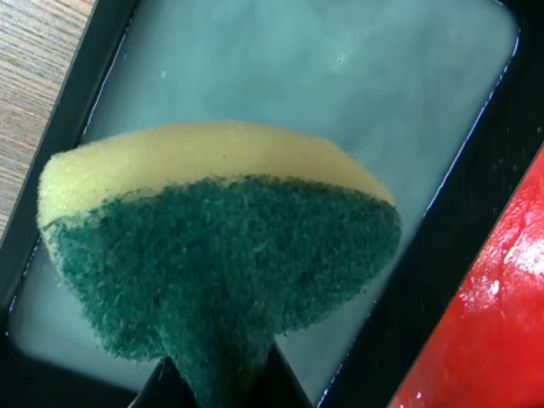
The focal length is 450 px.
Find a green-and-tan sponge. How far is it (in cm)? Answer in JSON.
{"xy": [220, 228], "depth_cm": 6.8}
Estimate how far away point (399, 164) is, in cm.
22.0
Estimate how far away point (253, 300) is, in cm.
7.2
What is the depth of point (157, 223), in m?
0.066
